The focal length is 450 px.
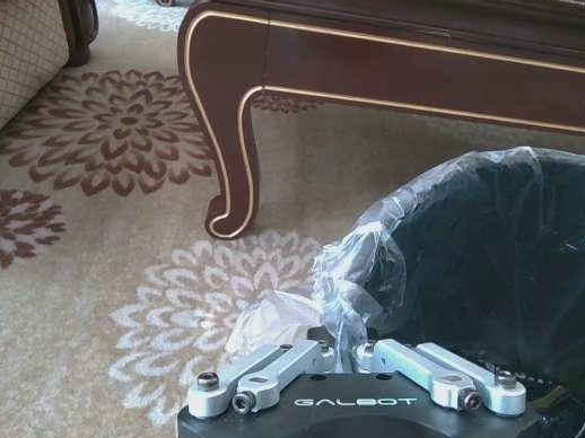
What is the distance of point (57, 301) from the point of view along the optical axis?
71.0 centimetres

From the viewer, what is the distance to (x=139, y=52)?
4.715 ft

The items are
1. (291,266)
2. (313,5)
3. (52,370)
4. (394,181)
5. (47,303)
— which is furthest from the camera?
(394,181)

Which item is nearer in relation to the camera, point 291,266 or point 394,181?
point 291,266

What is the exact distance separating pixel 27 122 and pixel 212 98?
63.8cm

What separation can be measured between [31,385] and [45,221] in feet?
1.10

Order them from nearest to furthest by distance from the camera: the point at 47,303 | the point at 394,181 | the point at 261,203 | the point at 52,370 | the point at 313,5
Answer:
the point at 313,5 < the point at 52,370 < the point at 47,303 < the point at 261,203 < the point at 394,181

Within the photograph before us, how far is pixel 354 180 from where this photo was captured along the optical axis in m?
1.06

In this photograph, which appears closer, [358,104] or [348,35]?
[348,35]

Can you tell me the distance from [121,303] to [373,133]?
2.649ft

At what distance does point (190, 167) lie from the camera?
1.02 meters

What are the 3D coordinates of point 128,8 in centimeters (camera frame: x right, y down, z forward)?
(-60.9, -78.4, 171.0)

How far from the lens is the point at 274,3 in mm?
579

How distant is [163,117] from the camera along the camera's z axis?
1.16 meters

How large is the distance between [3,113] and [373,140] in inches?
33.65

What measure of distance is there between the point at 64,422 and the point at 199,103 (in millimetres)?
470

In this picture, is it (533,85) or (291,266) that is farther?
(291,266)

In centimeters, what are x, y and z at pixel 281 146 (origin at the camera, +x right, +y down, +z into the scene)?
(-2.6, -18.3, 113.2)

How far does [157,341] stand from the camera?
0.68 metres

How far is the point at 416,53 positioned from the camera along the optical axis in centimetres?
61.8

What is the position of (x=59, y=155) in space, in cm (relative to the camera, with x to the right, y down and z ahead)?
(-50.4, -13.8, 99.5)

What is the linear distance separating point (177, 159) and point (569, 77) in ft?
2.57

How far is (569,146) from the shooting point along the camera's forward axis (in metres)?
1.30
